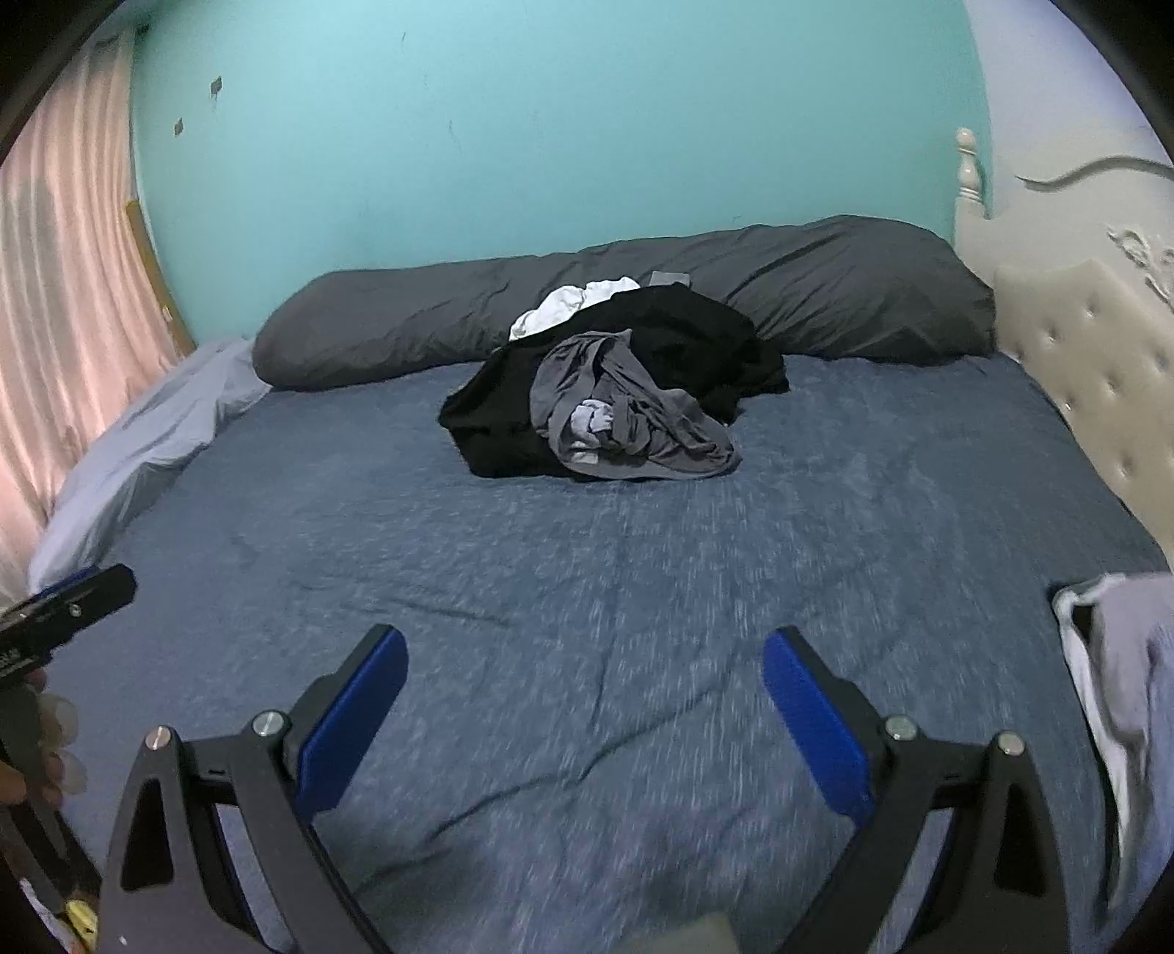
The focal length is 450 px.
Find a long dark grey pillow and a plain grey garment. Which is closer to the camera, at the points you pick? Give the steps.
Long dark grey pillow: pixel (845, 286), depth ≈ 67.5 cm
Plain grey garment: pixel (662, 435), depth ≈ 57.3 cm
Compare the depths: 57.3 < 67.5
Closer: plain grey garment
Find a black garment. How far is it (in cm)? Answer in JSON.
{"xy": [698, 346], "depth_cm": 62.7}
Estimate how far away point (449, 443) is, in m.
0.702
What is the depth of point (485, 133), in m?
0.803
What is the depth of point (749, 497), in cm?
52.4
